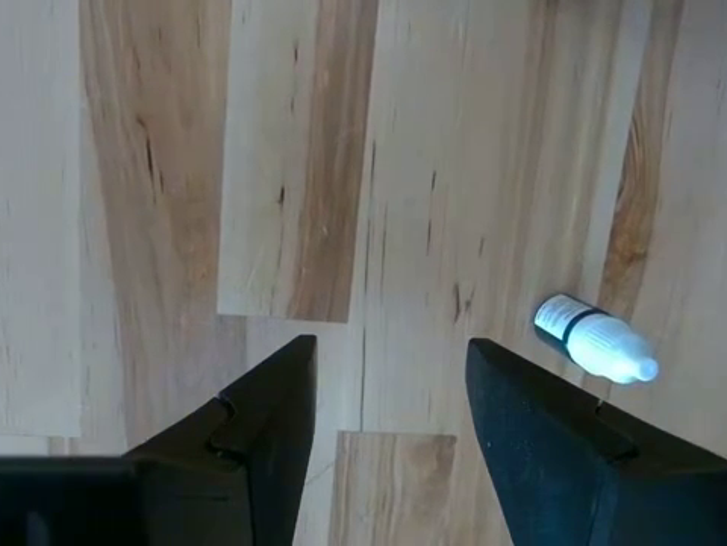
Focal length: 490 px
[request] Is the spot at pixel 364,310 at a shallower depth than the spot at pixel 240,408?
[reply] no
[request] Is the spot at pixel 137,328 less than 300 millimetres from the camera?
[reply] yes
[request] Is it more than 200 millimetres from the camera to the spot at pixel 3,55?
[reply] no
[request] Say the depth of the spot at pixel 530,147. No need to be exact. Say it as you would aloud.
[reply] one hundred sixty-five millimetres
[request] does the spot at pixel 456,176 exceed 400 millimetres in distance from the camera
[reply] no
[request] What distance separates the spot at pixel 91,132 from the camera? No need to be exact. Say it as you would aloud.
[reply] one hundred fifty-one millimetres
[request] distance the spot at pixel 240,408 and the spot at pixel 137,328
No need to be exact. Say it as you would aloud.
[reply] one hundred eleven millimetres
